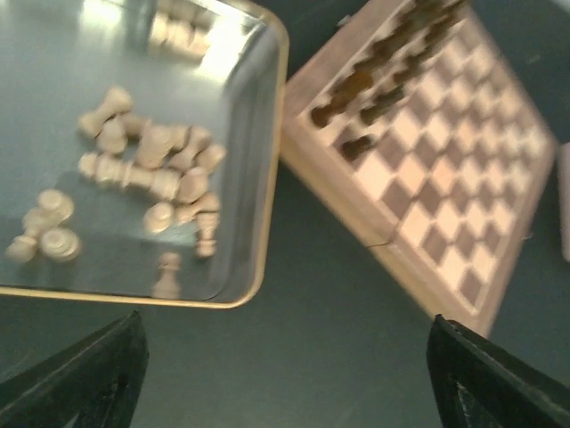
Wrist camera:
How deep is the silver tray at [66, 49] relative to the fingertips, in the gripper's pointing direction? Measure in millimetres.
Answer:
159mm
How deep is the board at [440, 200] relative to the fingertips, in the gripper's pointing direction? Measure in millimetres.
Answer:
222mm
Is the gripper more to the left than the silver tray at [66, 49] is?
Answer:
no
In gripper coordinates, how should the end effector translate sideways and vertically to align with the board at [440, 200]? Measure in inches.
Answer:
right by 5.4in, down by 2.1in
